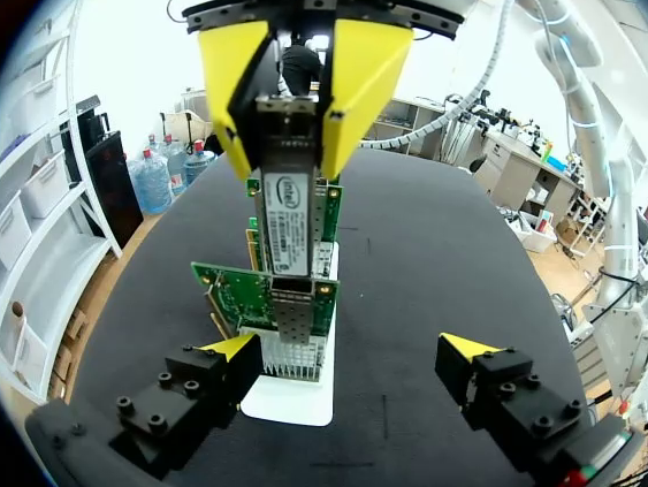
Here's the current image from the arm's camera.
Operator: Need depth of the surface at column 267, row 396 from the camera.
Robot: The surface at column 267, row 396 sits about 18 cm away.
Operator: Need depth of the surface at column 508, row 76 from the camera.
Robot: The surface at column 508, row 76 sits about 173 cm away.
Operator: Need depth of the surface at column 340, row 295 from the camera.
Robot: The surface at column 340, row 295 sits about 27 cm away.
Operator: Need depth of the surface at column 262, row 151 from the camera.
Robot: The surface at column 262, row 151 sits about 6 cm away.
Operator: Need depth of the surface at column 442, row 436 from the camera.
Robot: The surface at column 442, row 436 sits about 15 cm away.
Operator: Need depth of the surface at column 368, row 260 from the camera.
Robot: The surface at column 368, row 260 sits about 32 cm away.
